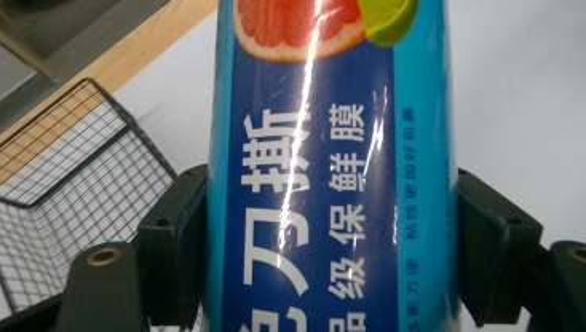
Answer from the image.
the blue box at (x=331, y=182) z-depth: 65 mm
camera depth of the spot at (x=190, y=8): 462 mm
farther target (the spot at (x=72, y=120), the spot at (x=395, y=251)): the spot at (x=72, y=120)
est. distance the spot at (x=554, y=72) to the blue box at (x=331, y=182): 356 mm
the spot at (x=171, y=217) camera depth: 70 mm
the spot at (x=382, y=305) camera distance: 61 mm
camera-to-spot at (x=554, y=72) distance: 320 mm
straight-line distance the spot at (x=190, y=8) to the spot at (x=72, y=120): 209 mm
